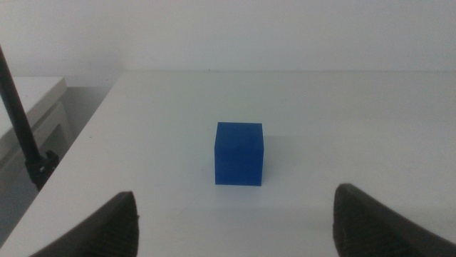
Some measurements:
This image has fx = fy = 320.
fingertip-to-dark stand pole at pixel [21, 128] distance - 431 mm
